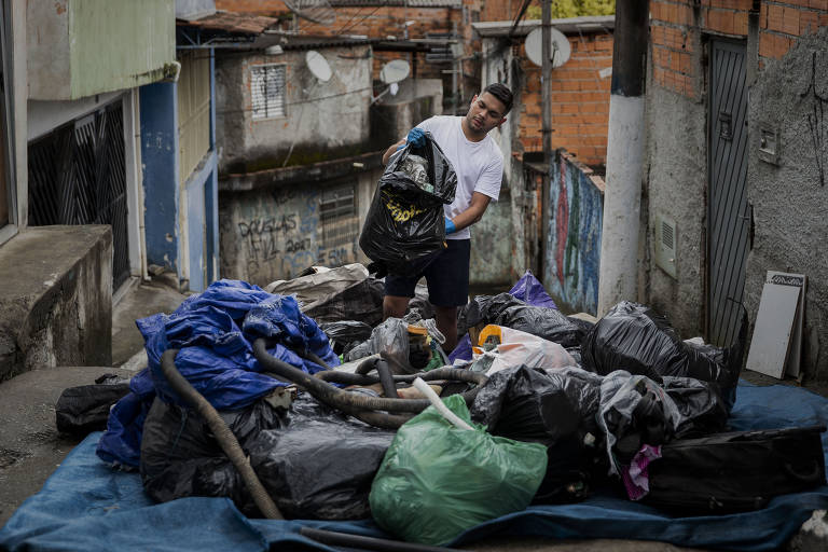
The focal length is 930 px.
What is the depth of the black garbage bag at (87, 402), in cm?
410.2
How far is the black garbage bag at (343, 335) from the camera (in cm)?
556.6
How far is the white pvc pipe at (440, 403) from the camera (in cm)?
329.9
